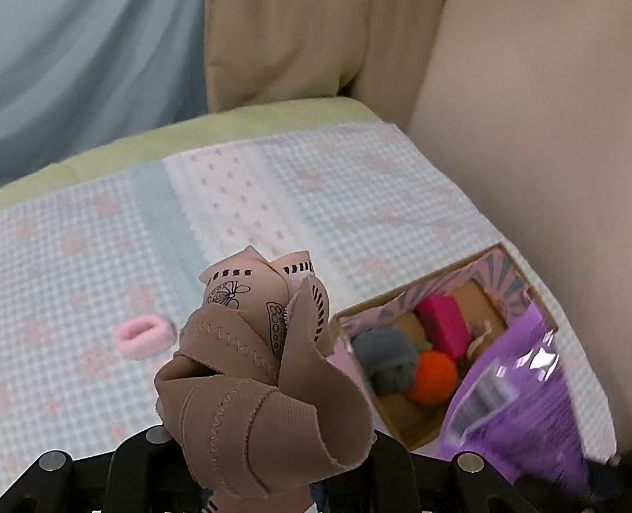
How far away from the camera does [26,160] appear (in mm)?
627

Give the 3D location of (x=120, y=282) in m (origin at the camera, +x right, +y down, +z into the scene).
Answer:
(-0.275, 0.034, 0.451)

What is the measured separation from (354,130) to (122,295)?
609mm

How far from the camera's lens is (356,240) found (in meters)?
0.58

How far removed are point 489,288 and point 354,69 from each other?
1.941 feet

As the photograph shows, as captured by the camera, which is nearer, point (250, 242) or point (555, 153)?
point (250, 242)

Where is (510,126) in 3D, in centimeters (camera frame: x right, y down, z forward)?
(45.6, -30.0, 69.5)

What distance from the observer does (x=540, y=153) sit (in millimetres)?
655

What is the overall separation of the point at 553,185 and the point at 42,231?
100.5 centimetres

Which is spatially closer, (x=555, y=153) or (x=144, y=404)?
(x=144, y=404)

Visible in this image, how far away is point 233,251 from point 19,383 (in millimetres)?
371

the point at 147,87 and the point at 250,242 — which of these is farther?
the point at 147,87

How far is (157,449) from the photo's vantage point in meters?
0.07

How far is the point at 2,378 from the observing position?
1.048 feet

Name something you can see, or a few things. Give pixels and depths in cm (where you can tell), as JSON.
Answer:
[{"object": "pink scrunchie", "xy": [145, 334], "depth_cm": 41.5}, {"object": "beige curtain", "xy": [309, 11], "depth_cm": 61.8}, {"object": "cream wall", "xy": [581, 127]}, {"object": "bunched tan elastic cloth", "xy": [262, 394], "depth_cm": 6.6}]

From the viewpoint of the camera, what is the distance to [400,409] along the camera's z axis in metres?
0.42

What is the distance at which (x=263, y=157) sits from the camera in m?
0.66

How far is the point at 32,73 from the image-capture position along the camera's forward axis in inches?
19.97
